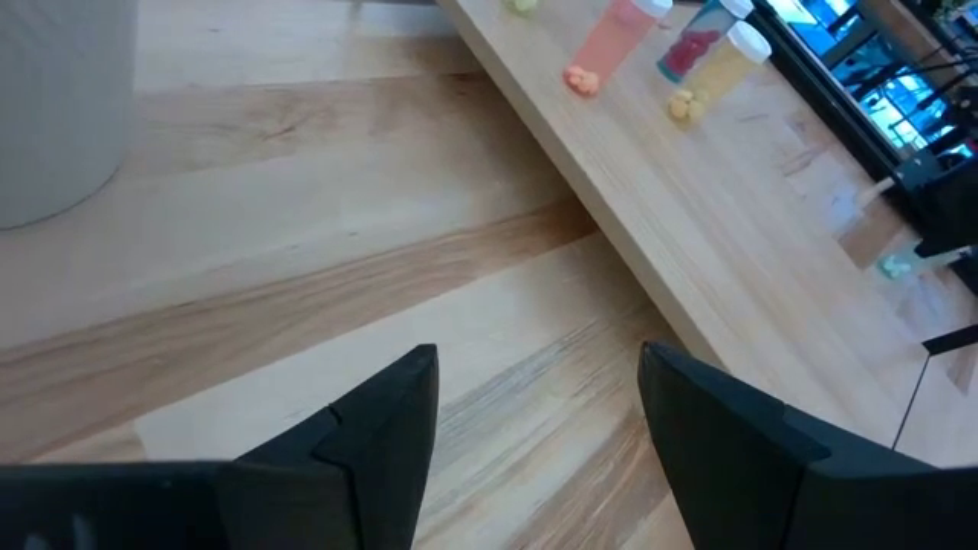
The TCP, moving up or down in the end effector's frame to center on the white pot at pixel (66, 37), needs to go 7.1 centimeters up.
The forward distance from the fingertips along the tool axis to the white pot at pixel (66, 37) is 4.7 centimeters.
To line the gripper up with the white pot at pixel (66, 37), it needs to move 12.3 centimeters to the left.
